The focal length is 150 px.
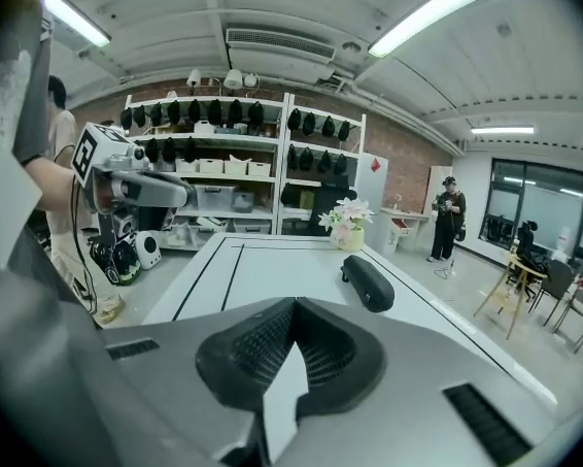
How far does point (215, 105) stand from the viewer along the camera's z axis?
1194mm

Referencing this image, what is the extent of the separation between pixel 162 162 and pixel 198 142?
483 millimetres

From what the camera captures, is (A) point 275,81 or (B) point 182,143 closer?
(B) point 182,143

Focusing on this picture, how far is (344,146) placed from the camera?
7.026 ft

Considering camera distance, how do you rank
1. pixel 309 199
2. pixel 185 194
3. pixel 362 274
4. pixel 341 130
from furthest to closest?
pixel 309 199, pixel 341 130, pixel 362 274, pixel 185 194

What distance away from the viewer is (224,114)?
4.715 ft

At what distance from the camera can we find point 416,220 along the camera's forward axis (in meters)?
2.452

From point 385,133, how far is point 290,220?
2.542 m

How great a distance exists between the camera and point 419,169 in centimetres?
266.8

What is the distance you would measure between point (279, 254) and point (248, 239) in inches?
5.80

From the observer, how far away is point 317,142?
2.105 metres

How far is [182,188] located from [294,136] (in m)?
2.282

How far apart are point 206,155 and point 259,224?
1262 millimetres

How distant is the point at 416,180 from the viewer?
2740 mm

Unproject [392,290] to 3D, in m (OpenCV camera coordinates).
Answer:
(0.183, 0.107, 0.247)

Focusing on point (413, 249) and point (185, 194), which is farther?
point (413, 249)

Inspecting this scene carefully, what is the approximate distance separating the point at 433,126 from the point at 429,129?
318 millimetres

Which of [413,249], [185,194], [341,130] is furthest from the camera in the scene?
[413,249]

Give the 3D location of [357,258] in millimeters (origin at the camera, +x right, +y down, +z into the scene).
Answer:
(158, 61, 353)

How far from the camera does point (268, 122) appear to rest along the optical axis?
184.2 cm

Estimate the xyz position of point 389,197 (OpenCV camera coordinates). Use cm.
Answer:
(195.6, -69.3, 270.9)

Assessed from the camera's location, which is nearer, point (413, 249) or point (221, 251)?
point (221, 251)

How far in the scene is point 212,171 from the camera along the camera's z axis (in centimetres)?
152.2
